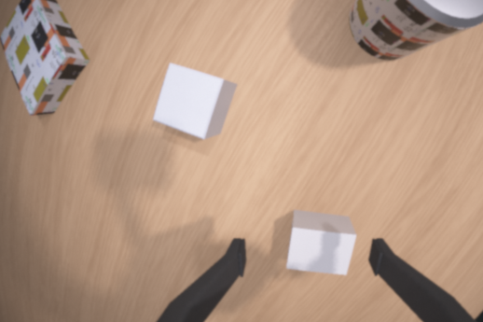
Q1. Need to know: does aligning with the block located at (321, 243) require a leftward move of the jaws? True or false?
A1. false

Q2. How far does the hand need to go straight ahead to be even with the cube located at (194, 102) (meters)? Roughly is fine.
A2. Measured along the approach axis, the fingertips are short of the cube located at (194, 102) by 0.06m.

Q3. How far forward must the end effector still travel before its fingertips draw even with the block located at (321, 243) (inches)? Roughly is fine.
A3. The fingertips would draw even with the block located at (321, 243) after a forward move of 2in.

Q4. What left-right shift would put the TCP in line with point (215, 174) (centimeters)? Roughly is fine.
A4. Lining my fingers up with point (215, 174) takes a sideways move of 8cm to the left.

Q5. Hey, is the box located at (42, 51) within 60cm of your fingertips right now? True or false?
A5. true

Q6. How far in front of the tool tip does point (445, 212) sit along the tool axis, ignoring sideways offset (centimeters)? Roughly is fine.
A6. The approach-axis offset between the TCP and point (445, 212) is 8cm.

